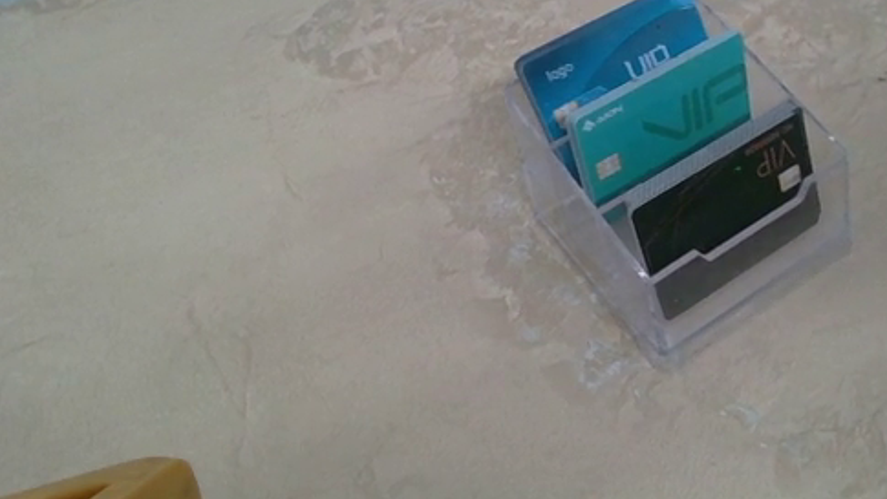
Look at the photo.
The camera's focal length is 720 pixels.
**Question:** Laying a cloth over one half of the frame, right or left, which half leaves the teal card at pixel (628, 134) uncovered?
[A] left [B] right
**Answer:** A

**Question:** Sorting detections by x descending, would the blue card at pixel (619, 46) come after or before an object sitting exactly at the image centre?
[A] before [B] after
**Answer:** A

